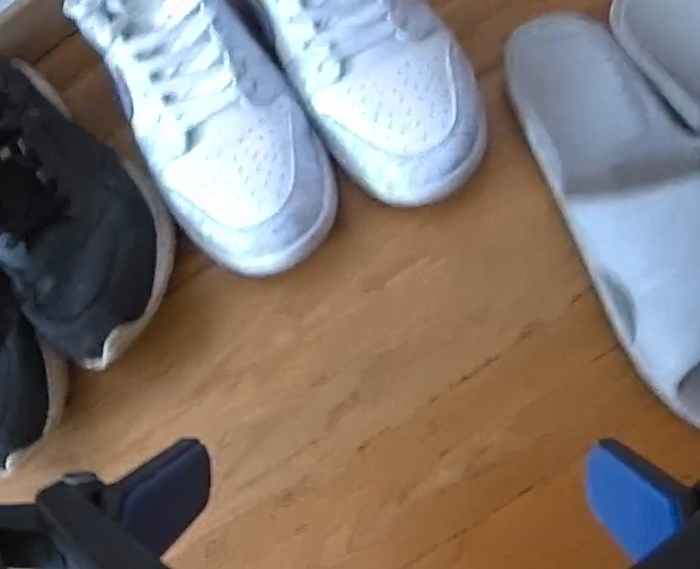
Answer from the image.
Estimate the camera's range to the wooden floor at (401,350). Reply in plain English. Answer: I'd say 31.9 centimetres.
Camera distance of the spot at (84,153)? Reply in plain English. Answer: Looks like 33.4 centimetres.
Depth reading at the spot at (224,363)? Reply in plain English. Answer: The spot at (224,363) sits about 33.8 centimetres away.
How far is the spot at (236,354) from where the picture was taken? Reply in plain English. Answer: About 33.8 centimetres from the camera.
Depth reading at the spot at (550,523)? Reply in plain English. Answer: Close to 28.2 centimetres.
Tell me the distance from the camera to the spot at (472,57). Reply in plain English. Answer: Somewhere near 35.5 centimetres.
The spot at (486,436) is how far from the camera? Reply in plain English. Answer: Maybe 29.9 centimetres.
